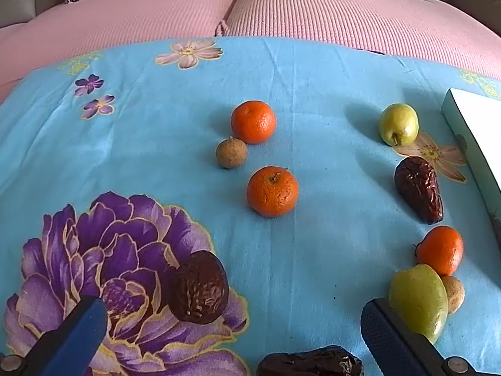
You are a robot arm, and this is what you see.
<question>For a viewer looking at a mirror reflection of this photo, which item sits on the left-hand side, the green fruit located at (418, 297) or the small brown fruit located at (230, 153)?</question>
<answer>the green fruit</answer>
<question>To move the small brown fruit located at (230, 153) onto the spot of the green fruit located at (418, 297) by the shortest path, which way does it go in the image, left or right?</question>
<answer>right</answer>
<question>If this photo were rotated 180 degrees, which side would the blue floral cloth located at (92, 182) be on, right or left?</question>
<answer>right</answer>
